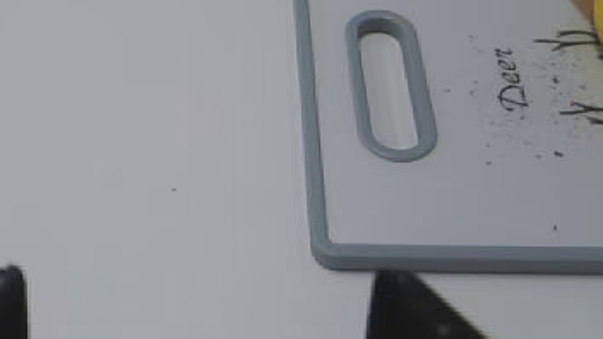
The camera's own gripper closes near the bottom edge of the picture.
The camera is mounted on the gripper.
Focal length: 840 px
Operator: How much more forward travel do the fingers need to be level with the speckled grey handle located at (391, 23)? Answer in a sentence.
Robot: The speckled grey handle located at (391, 23) is 14.7 in ahead.
Operator: In order to align with the speckled grey handle located at (391, 23), should the arm translate left or right? Tell me briefly.
Robot: Hmm, right.
